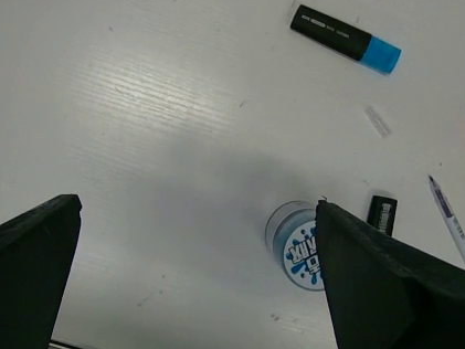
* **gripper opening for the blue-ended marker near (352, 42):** 0.027 meters
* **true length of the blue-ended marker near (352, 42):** 0.105 meters
